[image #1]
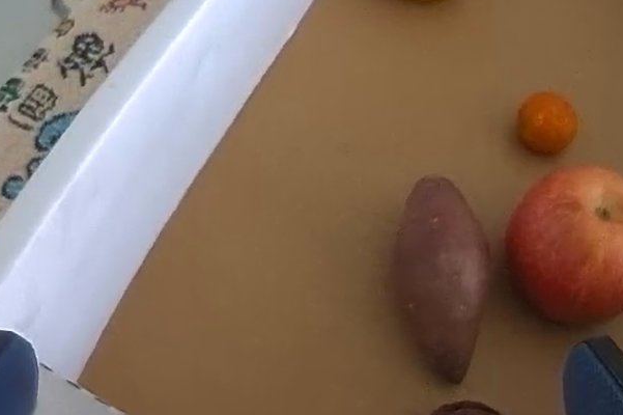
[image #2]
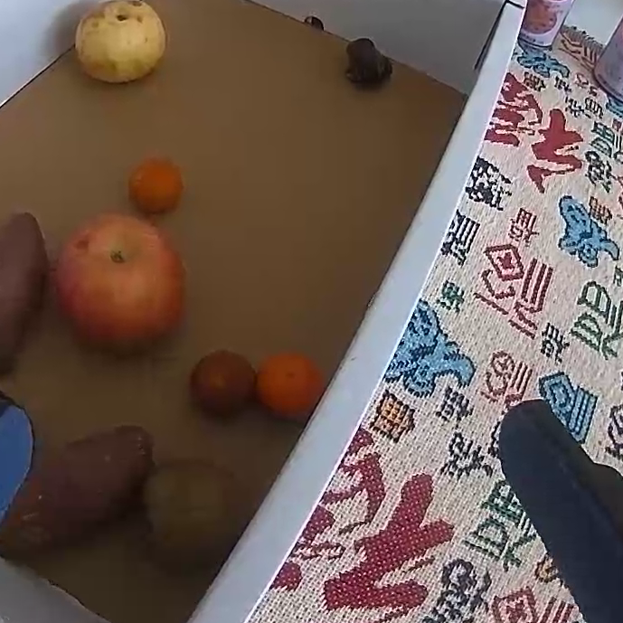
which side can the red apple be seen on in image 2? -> Left
